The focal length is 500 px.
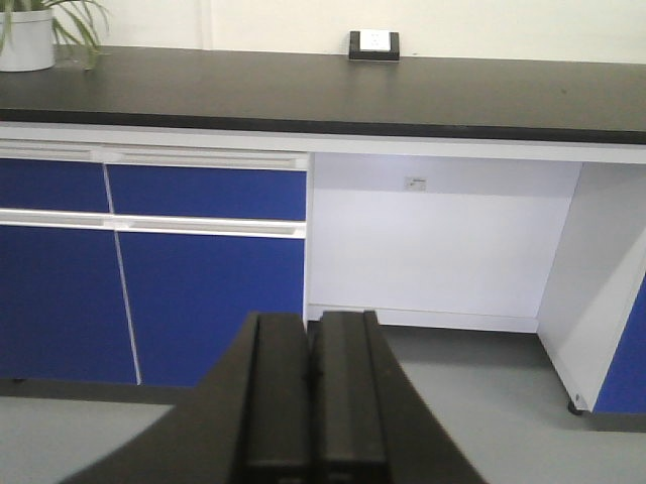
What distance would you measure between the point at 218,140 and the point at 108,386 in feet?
2.639

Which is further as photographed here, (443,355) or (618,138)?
(443,355)

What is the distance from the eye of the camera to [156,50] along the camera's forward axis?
1465 millimetres

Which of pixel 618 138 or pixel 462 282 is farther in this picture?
pixel 462 282

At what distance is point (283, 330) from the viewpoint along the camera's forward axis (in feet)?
0.362

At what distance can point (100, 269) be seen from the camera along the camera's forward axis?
106.6 centimetres

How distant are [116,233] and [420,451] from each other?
3.408 ft

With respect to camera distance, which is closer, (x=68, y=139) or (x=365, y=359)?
(x=365, y=359)

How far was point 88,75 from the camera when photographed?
114.7 cm

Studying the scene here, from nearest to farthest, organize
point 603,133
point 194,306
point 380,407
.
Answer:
point 380,407
point 603,133
point 194,306

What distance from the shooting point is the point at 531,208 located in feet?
4.337

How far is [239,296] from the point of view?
1.080 m

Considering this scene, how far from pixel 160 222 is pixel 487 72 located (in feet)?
2.943

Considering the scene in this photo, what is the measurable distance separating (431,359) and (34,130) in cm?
114.9

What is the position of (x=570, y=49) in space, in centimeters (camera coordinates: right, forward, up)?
(76.4, 148.0, 50.3)

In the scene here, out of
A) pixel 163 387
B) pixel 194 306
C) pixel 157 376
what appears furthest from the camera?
pixel 163 387

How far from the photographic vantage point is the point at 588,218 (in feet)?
3.959

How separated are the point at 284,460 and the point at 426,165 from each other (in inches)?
49.65

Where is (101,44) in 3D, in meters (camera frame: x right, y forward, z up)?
(-0.636, 1.523, 0.534)

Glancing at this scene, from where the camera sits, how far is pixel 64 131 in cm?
91.1

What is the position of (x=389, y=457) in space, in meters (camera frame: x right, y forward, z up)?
(0.011, 0.070, -0.033)

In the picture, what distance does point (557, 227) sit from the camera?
52.83 inches

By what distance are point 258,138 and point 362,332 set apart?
2.683 ft
